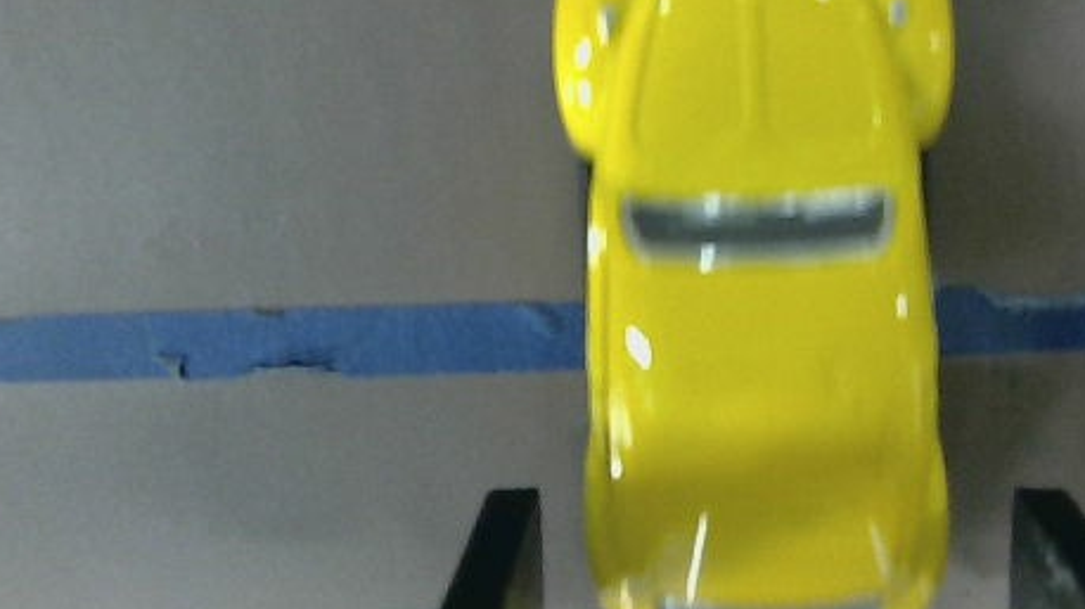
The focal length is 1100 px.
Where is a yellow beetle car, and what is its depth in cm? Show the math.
Location: (754, 17)
Endpoints: (588, 286), (929, 286)
Span in the image = 929 − 588 = 341 px
Physical span ≈ 4.1 cm
Distance from the camera = focal length × physical span / span in the image = 1100 × 4.1 / 341 = 13.2 cm
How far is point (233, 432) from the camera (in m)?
0.165
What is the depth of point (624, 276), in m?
0.131
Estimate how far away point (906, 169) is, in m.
0.132
